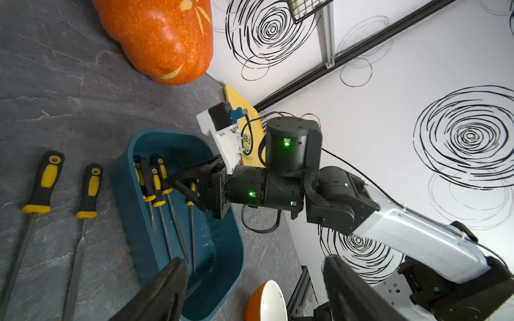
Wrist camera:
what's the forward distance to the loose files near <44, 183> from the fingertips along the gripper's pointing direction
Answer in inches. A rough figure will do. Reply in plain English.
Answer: The loose files near <44, 183> lies ahead of the gripper tips, along the gripper axis, by 3 inches.
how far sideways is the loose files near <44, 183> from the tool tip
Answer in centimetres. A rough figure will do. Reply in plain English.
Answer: The side-to-side move that centers the gripper on the loose files near <44, 183> is 21 centimetres left.
